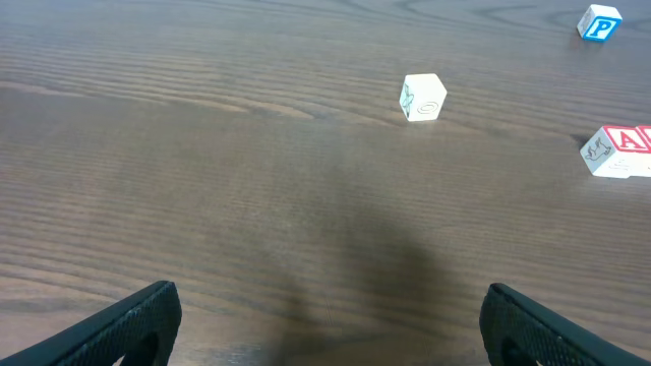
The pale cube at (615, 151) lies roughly 28.2 cm from the fingertips.
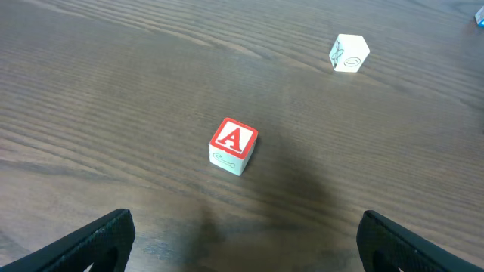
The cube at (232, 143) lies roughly 9.7 cm from the fingertips.
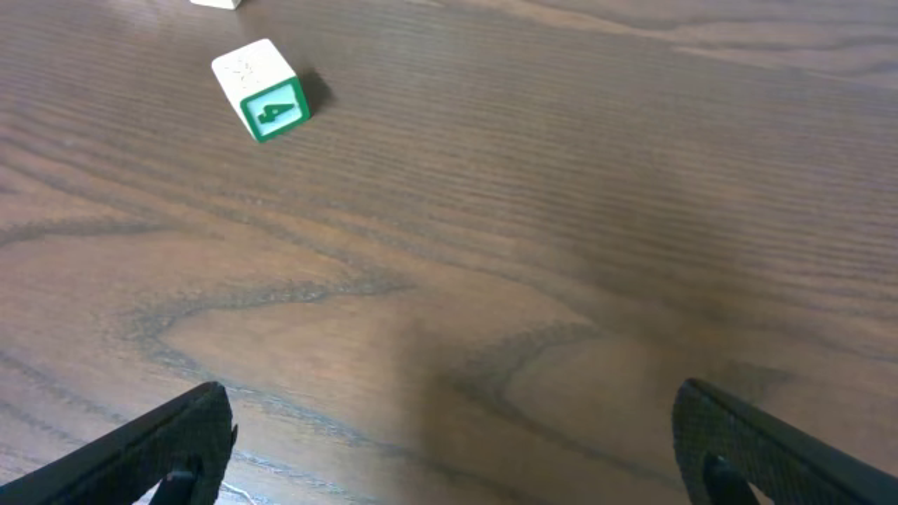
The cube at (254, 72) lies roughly 18.4 cm from the fingertips.
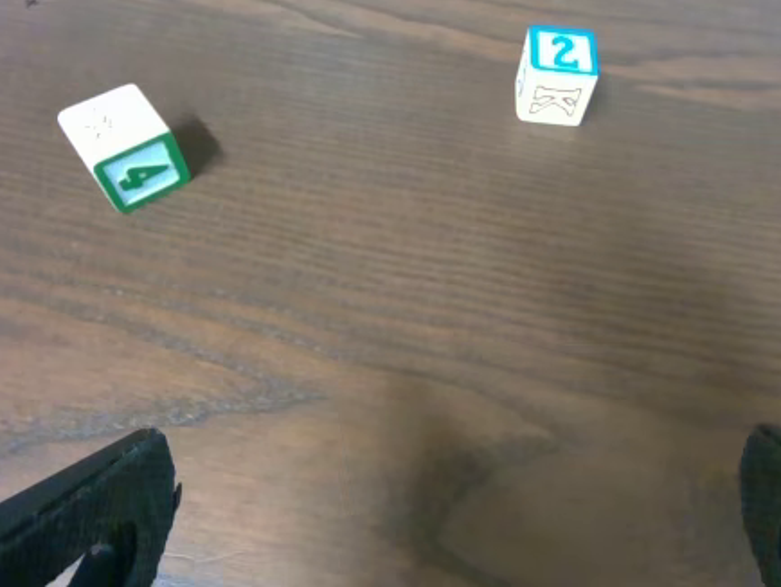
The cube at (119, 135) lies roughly 18.1 cm from the fingertips.
